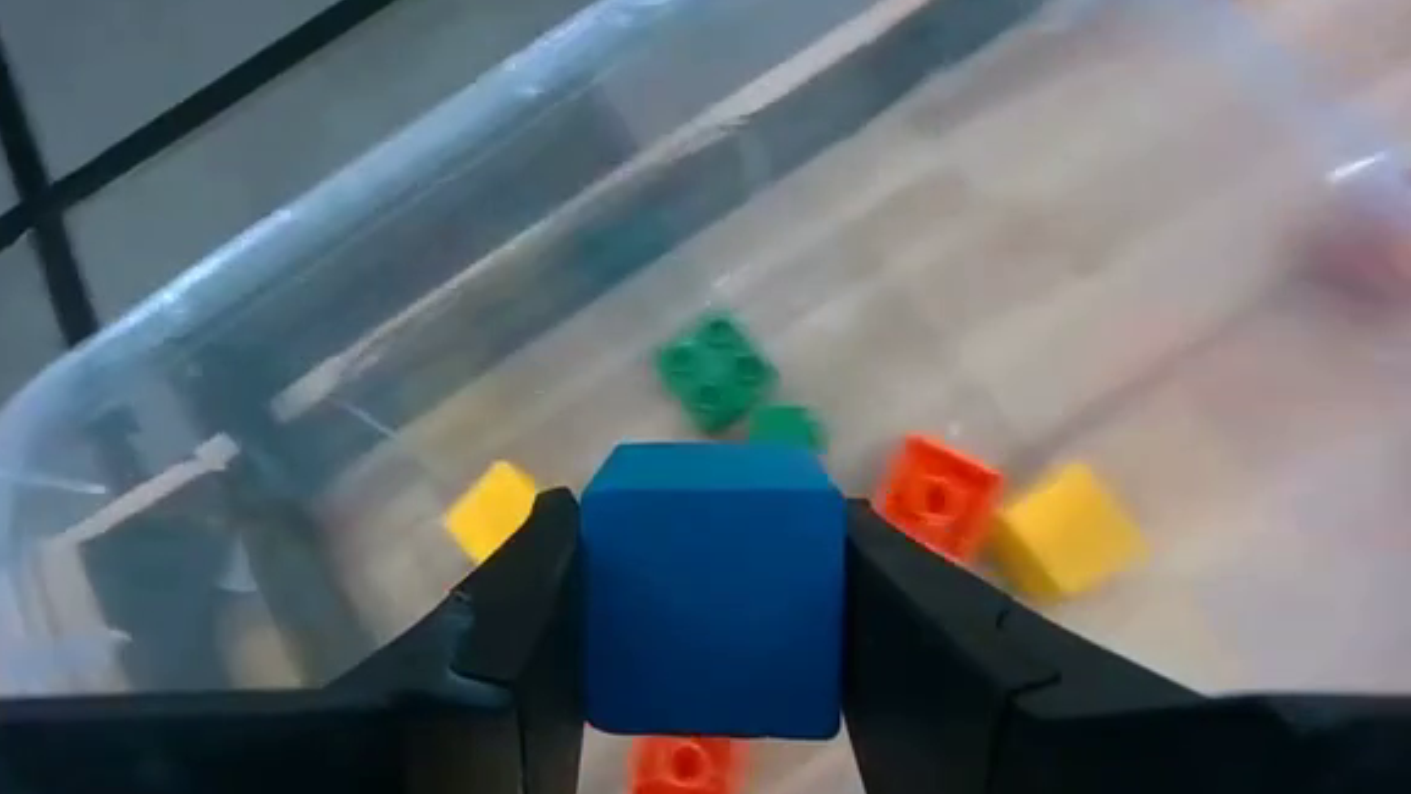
If a level laser beam moves downward across the image from its top, which of the yellow block at (494,506) or the green block at (716,372) does it cross first?
a) the yellow block b) the green block
b
Rejecting the object shown higher in the frame, which of the yellow block at (494,506) or the green block at (716,372) would be chosen?
a) the yellow block b) the green block
a
If an outpainting tool extended the scene outward past the yellow block at (494,506), away from the green block at (716,372), which border would grow, right or left?
a) right b) left
b
Suppose both were swapped for identical balls at the same spots. Which ball would appear tinier, the yellow block at (494,506) or the blue cube at (711,528)?
a) the yellow block b) the blue cube
a
If a tool must reach the small orange studded block at (943,487) from the side not facing the green block at (716,372), is that right or left, from the camera's view?
a) left b) right
b
Suppose scene points in front of the lens get negative z values. Which object's z is the minimum of the two, the small orange studded block at (943,487) or the blue cube at (711,528)?
a) the small orange studded block b) the blue cube
a
